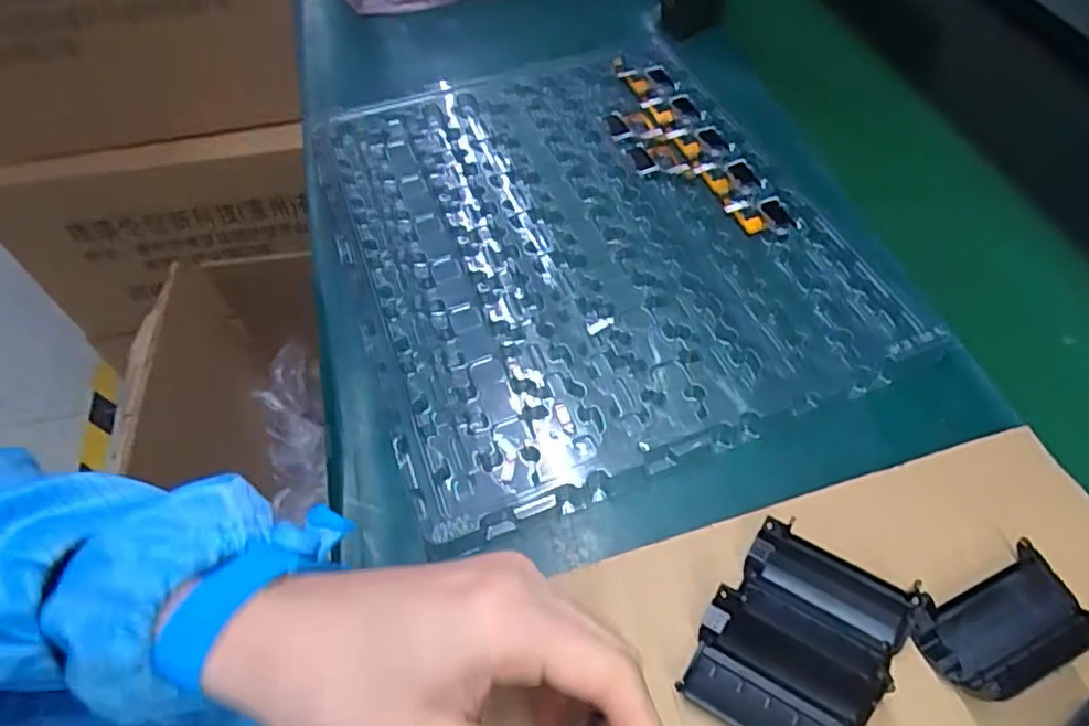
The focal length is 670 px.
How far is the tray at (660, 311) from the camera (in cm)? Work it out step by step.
Endpoints: (412, 517), (943, 330)
Actual span ~ 37.6 cm
Span in the image = sqrt((943 - 412)**2 + (517 - 330)**2) = 563 px
Depth = focal length * actual span / span in the image = 670 * 37.6 / 563 = 44.7 cm
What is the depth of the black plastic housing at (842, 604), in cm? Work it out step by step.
Endpoints: (747, 552), (908, 637)
Actual span ~ 7.8 cm
Span in the image = sqrt((908 - 747)**2 + (637 - 552)**2) = 182 px
Depth = focal length * actual span / span in the image = 670 * 7.8 / 182 = 28.7 cm
